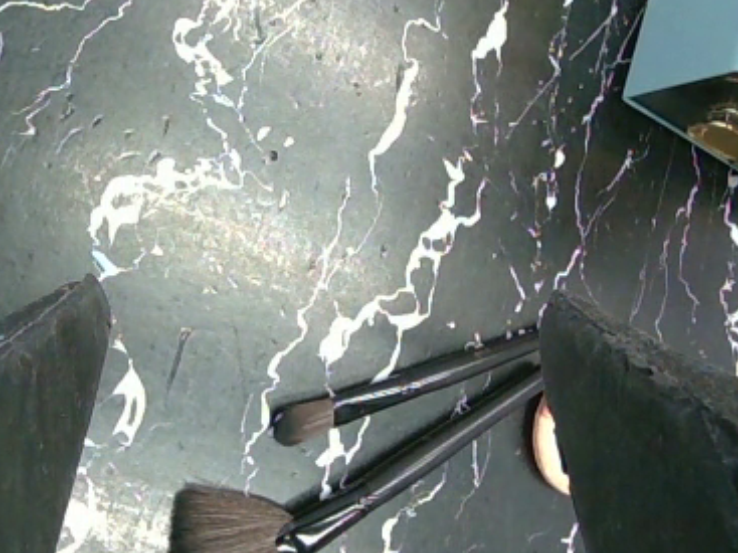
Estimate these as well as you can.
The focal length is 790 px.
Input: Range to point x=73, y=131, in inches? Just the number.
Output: 11.3
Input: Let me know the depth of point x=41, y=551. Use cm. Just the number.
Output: 11.9
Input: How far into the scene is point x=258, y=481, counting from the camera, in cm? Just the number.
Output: 32.4
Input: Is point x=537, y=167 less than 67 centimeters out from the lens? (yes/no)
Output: yes
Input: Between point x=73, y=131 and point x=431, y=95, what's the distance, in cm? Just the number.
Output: 15.9
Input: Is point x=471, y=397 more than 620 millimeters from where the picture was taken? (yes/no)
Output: no
